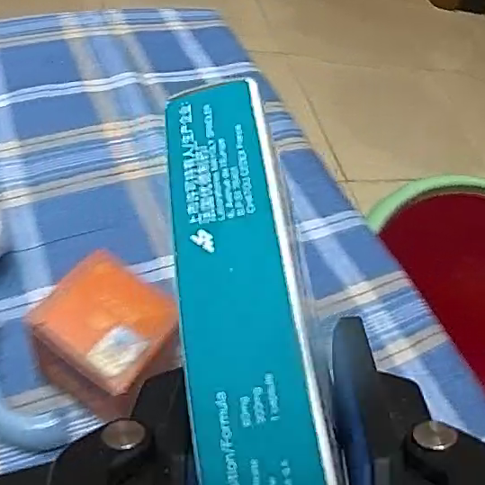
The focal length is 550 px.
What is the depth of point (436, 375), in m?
0.26
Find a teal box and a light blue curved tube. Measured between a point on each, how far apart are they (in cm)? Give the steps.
Teal box: pixel (266, 460), depth ≈ 7.4 cm
Light blue curved tube: pixel (36, 432), depth ≈ 17.9 cm
Gap in the image plane ≈ 10.5 cm
Depth gap = 17.9 - 7.4 = 10.5 cm
Total distance = sqrt(gap in the image plane^2 + depth gap^2) = sqrt(10.5^2 + 10.5^2) = 14.8 cm
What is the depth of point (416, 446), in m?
0.07
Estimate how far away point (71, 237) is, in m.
0.26
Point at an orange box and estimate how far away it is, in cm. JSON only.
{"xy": [102, 330], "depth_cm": 18.1}
